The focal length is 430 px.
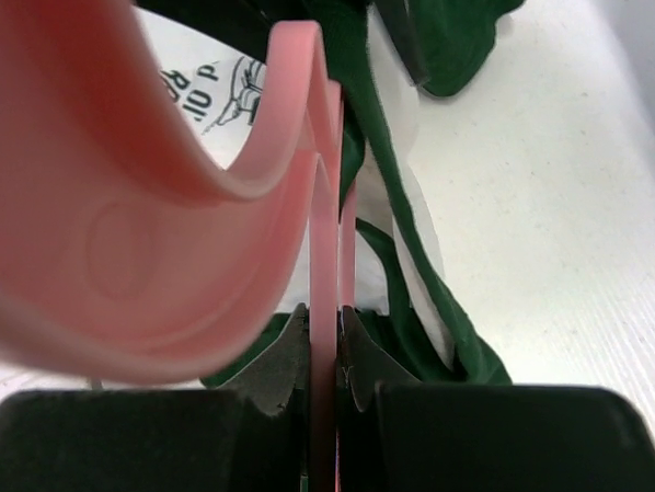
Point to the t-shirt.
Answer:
(454, 37)

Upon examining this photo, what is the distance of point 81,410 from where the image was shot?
0.032m

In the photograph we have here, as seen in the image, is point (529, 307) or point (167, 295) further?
point (529, 307)

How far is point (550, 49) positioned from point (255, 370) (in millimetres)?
400

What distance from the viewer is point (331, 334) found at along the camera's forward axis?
10.8cm

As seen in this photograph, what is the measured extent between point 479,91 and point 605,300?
0.644 feet

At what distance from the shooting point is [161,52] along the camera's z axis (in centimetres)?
45.5

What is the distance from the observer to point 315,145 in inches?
4.64

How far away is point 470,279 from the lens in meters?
0.325

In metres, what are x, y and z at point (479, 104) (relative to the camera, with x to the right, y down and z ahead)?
(0.129, -0.121, 0.366)

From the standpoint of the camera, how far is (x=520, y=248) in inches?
12.84

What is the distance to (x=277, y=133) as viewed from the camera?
0.092m

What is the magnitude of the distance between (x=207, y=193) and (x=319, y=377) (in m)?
0.056

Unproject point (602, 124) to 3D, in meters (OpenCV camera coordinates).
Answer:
(0.220, -0.097, 0.342)

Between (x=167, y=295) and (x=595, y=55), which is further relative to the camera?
(x=595, y=55)

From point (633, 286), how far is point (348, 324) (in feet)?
0.917

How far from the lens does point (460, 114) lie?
14.42 inches

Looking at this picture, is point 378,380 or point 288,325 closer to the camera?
point 378,380
